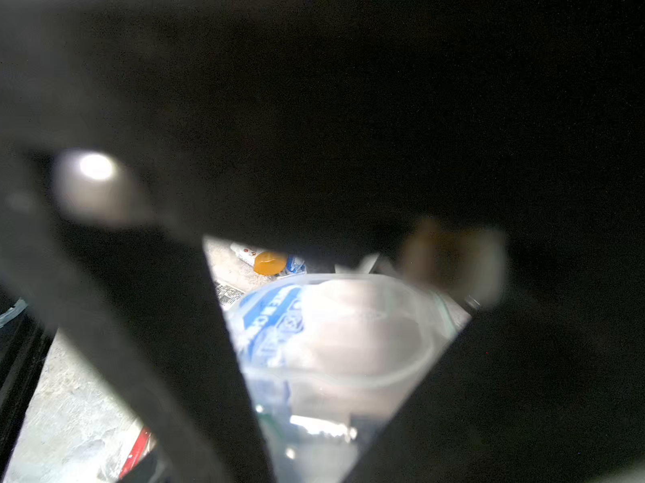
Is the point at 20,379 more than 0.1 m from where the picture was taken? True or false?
True.
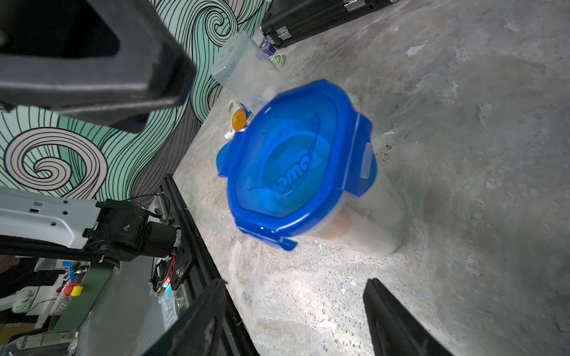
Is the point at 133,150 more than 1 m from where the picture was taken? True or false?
False.
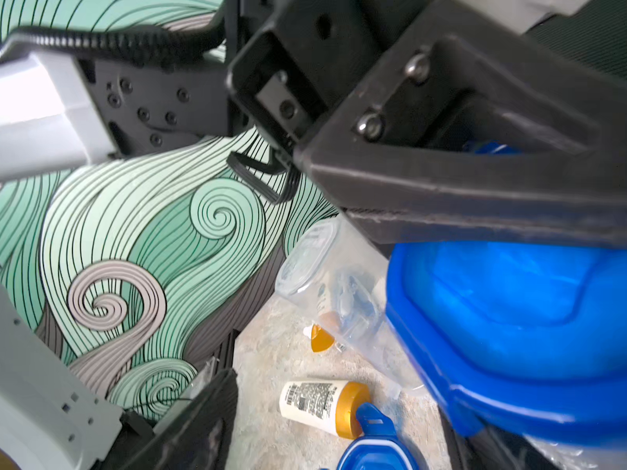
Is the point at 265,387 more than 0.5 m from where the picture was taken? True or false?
False.
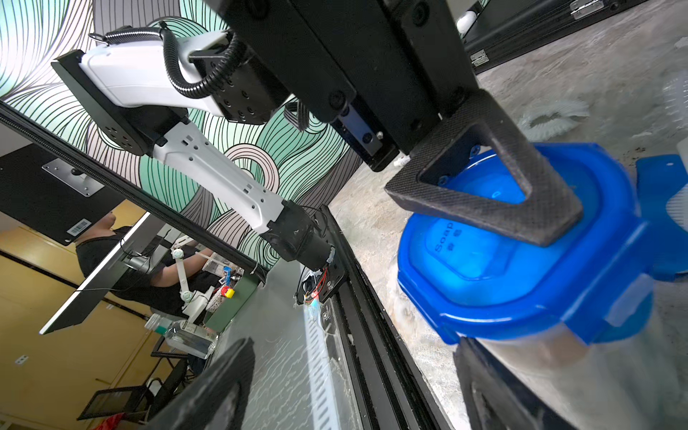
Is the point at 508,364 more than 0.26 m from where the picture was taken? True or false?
False.
